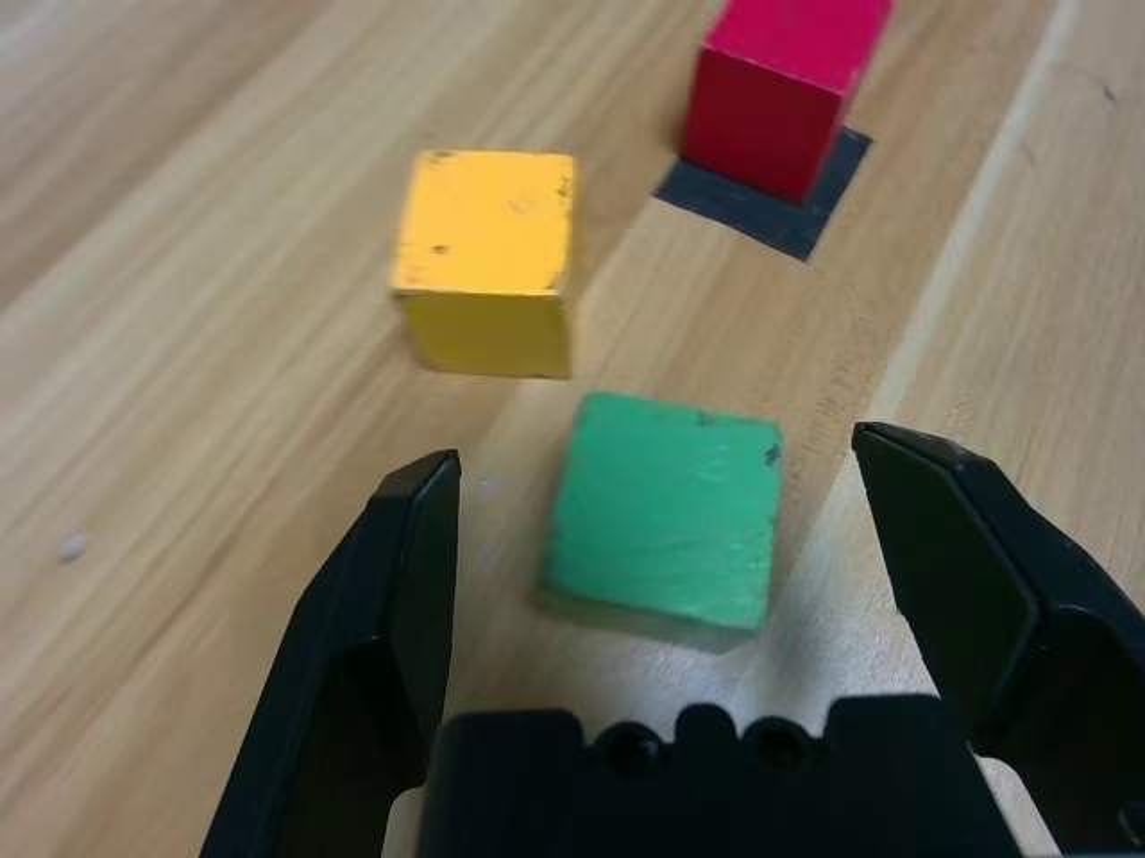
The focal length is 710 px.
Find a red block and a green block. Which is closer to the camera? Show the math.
Red block: pixel (780, 67), depth ≈ 17.2 cm
Green block: pixel (670, 487), depth ≈ 13.1 cm
Depths: 13.1 < 17.2
Answer: green block
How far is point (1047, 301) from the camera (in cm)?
19.1
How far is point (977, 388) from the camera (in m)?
0.180
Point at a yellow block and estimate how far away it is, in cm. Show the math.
Position in the image: (487, 227)
Edges: (480, 372), (487, 152)
Size in the image = sqrt((487 - 480)^2 + (372 - 152)^2) = 220 px
Real size ≈ 5.2 cm
Depth = focal length * real size / size in the image = 710 * 5.2 / 220 = 16.8 cm
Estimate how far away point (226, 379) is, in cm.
17.7
